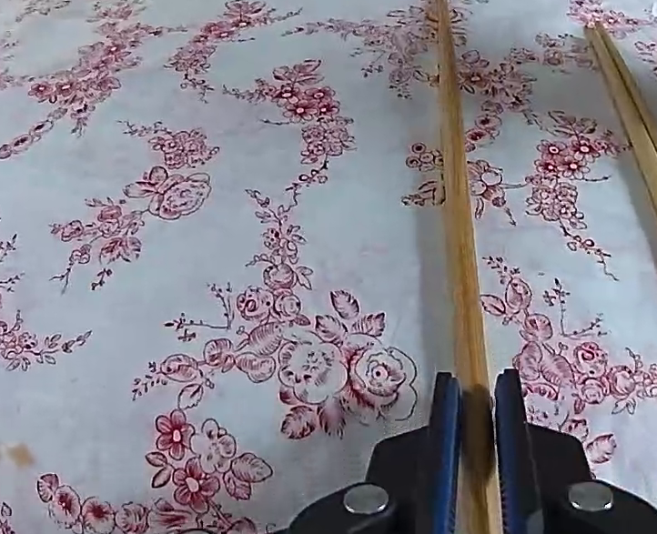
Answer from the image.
(1) I want to know how far the surface at [41, 488] is from the camera. (Unit: inches) Round it.
Solution: 5
(2) I want to know how far the surface at [266, 479] is from the camera. (Unit: inches) Round it.
Solution: 5
(3) I want to know how far the surface at [244, 523] is from the camera. (Unit: inches) Round it.
Solution: 4
(4) I want to know how far the surface at [582, 367] is from the camera. (Unit: inches) Round it.
Solution: 5
(5) I want to know how far the surface at [571, 463] is from the camera. (Unit: inches) Round it.
Solution: 3
(6) I want to know how far the surface at [572, 155] is from the camera. (Unit: inches) Round it.
Solution: 7
(7) What is the direct line distance between the surface at [571, 463] and the surface at [582, 367]? (Unit: inches) Round it.
Solution: 2
(8) How far is the surface at [349, 50] away from the surface at [41, 488]? (Unit: inches) Round it.
Solution: 7
